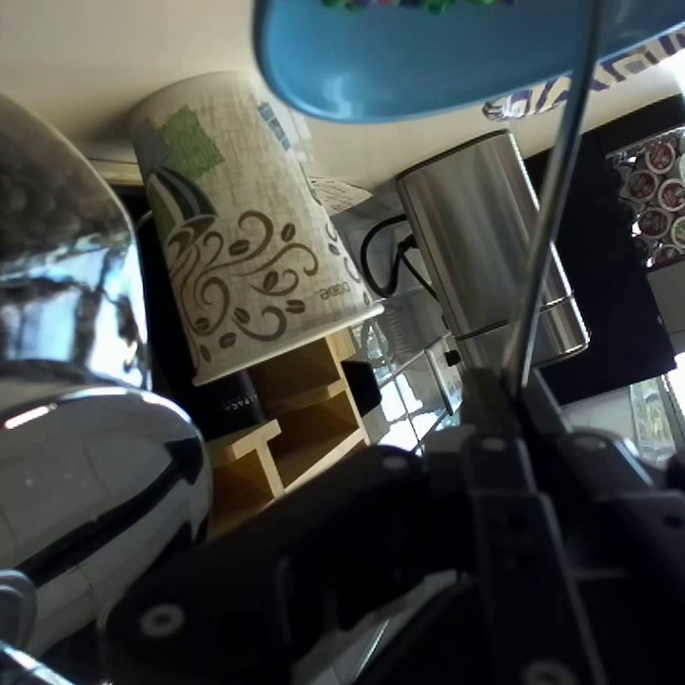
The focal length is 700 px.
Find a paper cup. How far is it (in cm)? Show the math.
Position in the image: (256, 237)
Edges: (184, 81), (289, 350)
Size in the image = sqrt((289 - 184)^2 + (350 - 81)^2) = 289 px
True size ≈ 11.3 cm
Distance = focal length * true size / size in the image = 700 * 11.3 / 289 = 27.4 cm
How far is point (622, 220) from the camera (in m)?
0.888
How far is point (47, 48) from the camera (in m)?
0.217
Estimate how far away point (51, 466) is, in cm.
12.8
